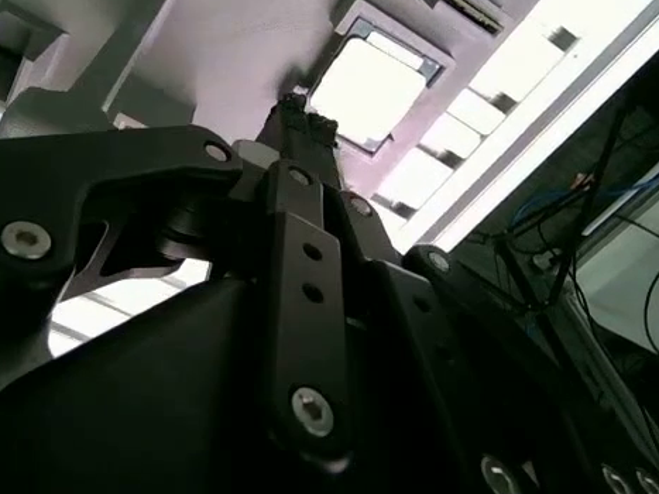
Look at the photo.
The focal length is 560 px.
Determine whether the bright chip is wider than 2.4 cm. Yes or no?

yes

